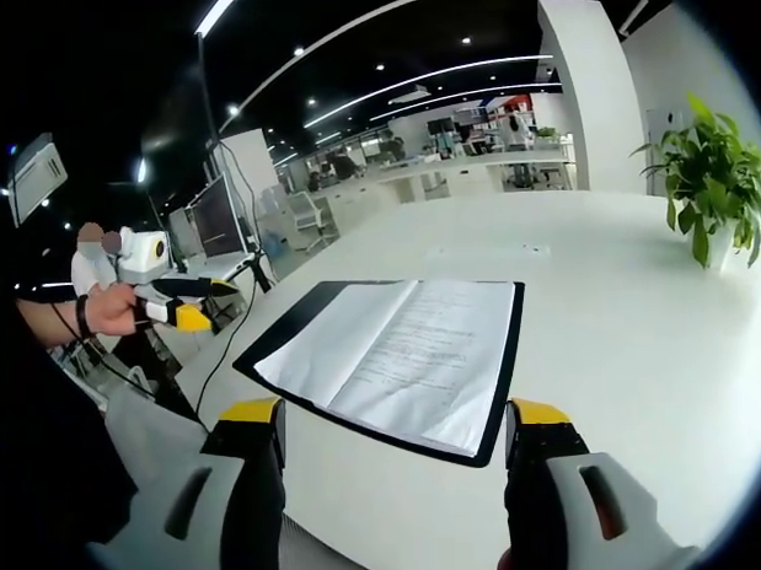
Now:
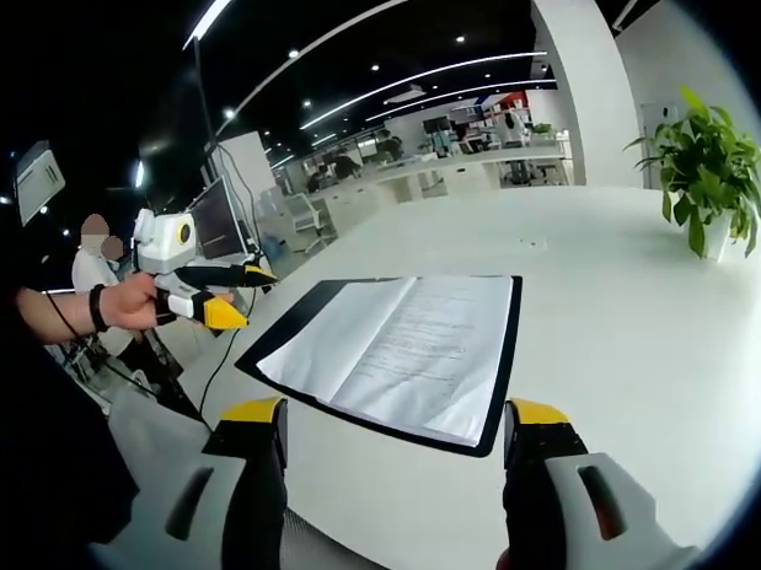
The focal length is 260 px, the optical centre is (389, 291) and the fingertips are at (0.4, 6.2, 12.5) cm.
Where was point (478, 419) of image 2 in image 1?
[477, 429]
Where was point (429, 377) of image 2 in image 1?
[428, 385]
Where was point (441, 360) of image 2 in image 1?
[441, 368]
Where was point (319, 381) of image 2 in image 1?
[316, 385]
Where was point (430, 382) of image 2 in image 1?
[429, 390]
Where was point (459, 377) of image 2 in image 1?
[458, 385]
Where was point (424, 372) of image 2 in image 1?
[423, 380]
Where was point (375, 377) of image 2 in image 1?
[374, 383]
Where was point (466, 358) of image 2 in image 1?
[466, 366]
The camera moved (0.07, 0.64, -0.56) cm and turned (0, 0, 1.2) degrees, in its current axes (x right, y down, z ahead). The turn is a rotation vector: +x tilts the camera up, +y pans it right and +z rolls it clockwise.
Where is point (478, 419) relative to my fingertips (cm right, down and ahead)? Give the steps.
Same point in image 1: (477, 429)
Lens distortion: too large to triangulate
Depth ≈ 22.3 cm
Right of the camera ≈ 8.8 cm
Down from the camera ≈ 12.6 cm
From the fingertips = (right, down, depth) - fingertips = (8.8, 12.6, 22.3) - (0.4, 6.2, 12.5) = (8.4, 6.4, 9.8) cm
Is that point where the fingertips would close? no
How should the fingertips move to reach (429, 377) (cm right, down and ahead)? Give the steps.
Same point in image 1: (428, 385)
Lens distortion: small
With the camera's turn undone = (428, 385) rotated by (0, 0, -1.2) degrees = (430, 384)
Disparity in y = 384 - 377 = 7 px, too small to triangulate
Depth ≈ 28.8 cm
Right of the camera ≈ 4.7 cm
Down from the camera ≈ 10.0 cm
From the fingertips = (right, down, depth) - fingertips = (4.7, 10.0, 28.8) - (0.4, 6.2, 12.5) = (4.3, 3.8, 16.3) cm
Is that point where the fingertips would close? no
